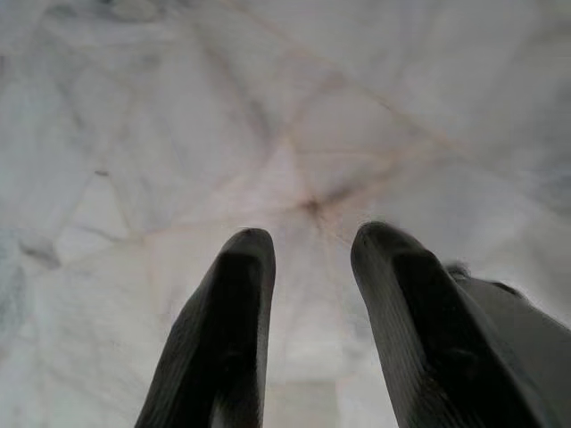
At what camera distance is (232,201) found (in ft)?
2.29

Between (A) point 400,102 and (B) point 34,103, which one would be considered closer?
(A) point 400,102

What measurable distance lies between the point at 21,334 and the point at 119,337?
26.5 cm

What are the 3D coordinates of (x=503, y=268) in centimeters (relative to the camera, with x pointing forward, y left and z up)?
(56.2, -33.5, -8.7)

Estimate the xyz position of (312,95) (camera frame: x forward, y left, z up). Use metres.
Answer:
(0.656, -0.045, 0.211)

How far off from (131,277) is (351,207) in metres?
0.49

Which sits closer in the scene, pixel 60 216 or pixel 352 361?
pixel 352 361

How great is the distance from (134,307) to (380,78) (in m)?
0.67

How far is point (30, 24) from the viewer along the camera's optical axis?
829 mm

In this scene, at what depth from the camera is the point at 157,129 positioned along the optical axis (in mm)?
765

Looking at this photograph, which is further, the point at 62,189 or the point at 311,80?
the point at 62,189

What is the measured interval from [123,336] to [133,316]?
0.177 feet

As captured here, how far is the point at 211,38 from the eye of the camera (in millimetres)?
747

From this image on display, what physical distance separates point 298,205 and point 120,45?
1.741 ft

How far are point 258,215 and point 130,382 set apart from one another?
476 mm

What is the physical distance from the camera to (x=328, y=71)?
2.135 feet

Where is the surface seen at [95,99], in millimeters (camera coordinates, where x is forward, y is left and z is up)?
(795, 423, 249)

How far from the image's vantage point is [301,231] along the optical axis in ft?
2.14

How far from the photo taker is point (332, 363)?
2.096 ft

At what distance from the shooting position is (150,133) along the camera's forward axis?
2.521 ft

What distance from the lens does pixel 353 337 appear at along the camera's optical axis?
0.63m
